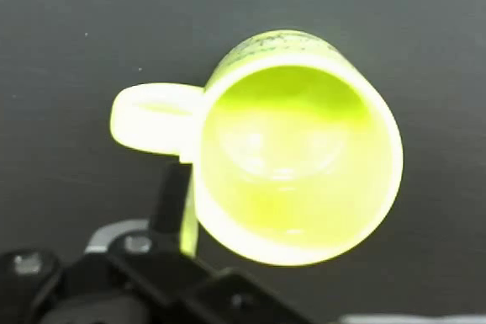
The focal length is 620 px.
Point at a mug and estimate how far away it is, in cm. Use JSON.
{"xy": [285, 133], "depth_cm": 32.1}
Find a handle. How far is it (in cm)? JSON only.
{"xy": [155, 108], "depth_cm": 27.1}
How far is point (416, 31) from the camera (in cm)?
31.8
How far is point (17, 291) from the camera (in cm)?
10.0
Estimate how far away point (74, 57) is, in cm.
32.5
